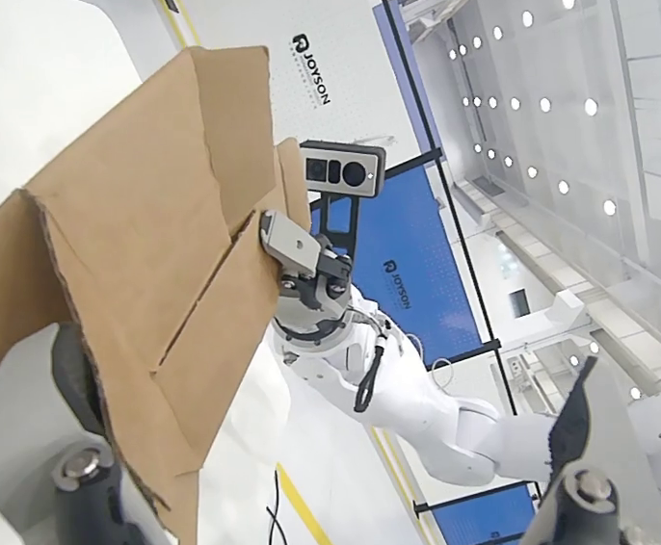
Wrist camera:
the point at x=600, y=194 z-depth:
18.2 feet
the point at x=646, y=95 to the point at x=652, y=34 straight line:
1.8 feet
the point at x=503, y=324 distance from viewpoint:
19.4 feet
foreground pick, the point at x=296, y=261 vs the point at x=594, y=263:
the point at x=296, y=261
